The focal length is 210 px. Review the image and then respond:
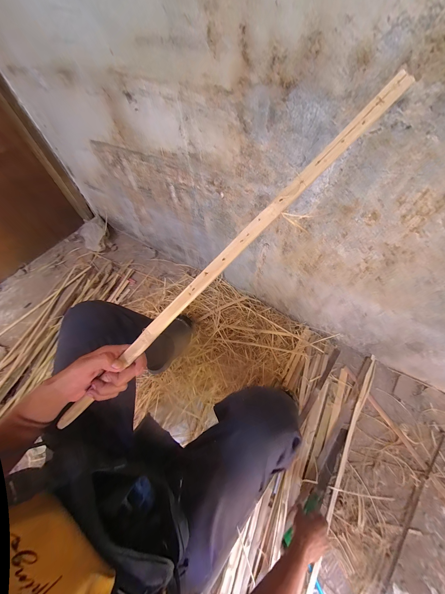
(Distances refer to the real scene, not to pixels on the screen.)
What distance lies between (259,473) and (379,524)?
65.2cm

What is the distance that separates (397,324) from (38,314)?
1.603 meters

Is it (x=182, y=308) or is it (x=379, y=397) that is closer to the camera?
(x=182, y=308)

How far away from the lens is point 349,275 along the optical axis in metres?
0.668

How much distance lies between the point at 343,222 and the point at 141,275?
1033 millimetres

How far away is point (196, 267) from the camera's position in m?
1.157

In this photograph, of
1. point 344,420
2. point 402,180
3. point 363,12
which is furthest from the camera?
point 344,420

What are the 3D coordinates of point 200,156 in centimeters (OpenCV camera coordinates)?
(-6.7, -43.4, 64.5)

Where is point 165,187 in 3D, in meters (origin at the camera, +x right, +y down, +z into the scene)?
(-0.229, -0.443, 0.846)

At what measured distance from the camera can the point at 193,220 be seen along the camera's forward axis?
90.8cm

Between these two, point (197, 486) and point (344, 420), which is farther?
point (344, 420)

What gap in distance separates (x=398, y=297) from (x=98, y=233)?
1481 mm

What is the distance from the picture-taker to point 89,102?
744 mm

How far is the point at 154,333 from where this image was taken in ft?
1.090

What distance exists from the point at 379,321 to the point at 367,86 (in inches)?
26.14

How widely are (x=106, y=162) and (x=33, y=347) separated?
2.963 ft

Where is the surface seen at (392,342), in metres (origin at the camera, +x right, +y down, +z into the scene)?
(0.638, 0.172, 0.786)

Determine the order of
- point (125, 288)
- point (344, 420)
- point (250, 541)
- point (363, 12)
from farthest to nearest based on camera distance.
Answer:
point (125, 288) → point (344, 420) → point (250, 541) → point (363, 12)

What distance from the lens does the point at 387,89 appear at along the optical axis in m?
0.284

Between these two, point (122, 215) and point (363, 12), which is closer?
point (363, 12)

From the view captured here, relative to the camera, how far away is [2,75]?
2.629 ft

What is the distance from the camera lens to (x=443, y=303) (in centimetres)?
56.6

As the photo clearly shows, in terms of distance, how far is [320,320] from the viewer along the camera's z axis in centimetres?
91.1
